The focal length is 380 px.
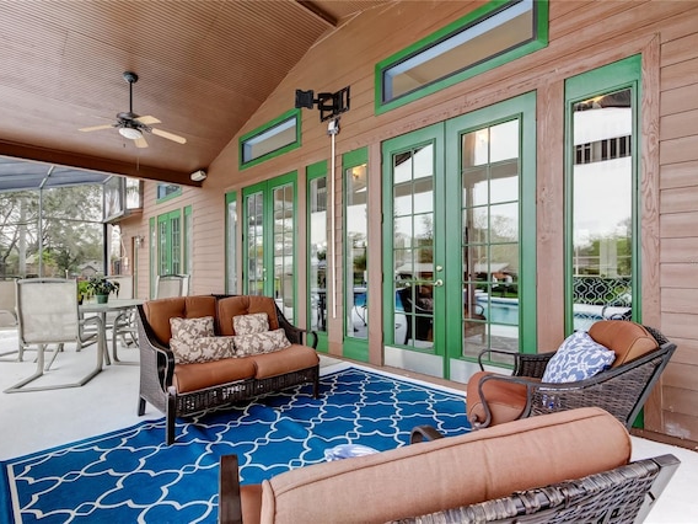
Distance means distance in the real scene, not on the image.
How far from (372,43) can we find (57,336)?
474cm

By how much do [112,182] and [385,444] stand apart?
12510 mm

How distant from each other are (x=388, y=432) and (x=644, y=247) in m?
2.17

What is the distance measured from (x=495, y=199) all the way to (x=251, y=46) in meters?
3.96

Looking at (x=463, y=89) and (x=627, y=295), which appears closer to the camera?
(x=627, y=295)

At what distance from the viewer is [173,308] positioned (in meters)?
3.14

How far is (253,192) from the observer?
6577mm

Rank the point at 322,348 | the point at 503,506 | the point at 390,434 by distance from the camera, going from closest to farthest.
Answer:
the point at 503,506
the point at 390,434
the point at 322,348

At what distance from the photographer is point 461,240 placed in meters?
3.70

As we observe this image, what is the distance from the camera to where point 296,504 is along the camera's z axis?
60 centimetres

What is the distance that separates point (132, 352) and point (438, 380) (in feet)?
13.9

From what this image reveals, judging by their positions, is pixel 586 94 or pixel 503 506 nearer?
pixel 503 506

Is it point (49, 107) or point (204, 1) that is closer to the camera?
point (204, 1)

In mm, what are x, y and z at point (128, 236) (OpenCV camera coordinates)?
(-7086, -810, 11888)

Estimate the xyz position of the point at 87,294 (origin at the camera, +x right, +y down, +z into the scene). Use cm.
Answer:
(-341, 42, 482)

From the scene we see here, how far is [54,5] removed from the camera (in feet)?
12.7

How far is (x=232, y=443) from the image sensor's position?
2460 mm

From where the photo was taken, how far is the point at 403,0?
166 inches

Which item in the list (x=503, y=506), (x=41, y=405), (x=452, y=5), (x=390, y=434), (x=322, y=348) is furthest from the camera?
(x=322, y=348)

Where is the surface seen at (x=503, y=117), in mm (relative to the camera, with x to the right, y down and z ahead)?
(1378, -1294, 3429)

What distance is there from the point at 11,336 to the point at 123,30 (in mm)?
5520

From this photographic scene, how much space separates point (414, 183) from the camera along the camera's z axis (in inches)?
163

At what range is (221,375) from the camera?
2728mm
